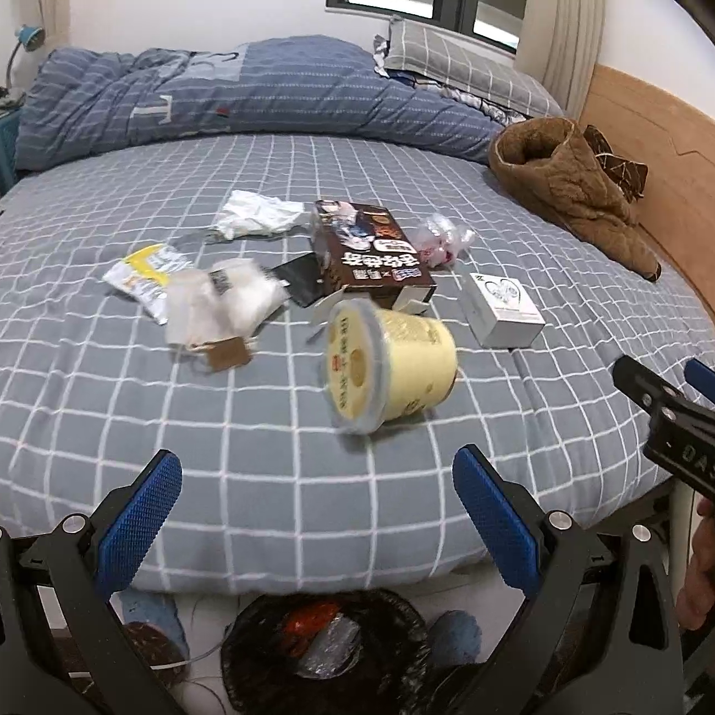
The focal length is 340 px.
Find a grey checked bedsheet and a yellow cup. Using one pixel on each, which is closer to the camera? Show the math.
Grey checked bedsheet: pixel (36, 388), depth ≈ 22.9 cm
Yellow cup: pixel (390, 366), depth ≈ 17.8 cm
Depths: 17.8 < 22.9
Closer to the camera: yellow cup
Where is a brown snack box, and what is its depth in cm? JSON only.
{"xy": [362, 249], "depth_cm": 30.5}
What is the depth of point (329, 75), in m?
0.64
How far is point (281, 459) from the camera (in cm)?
21.8
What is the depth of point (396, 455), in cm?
22.2
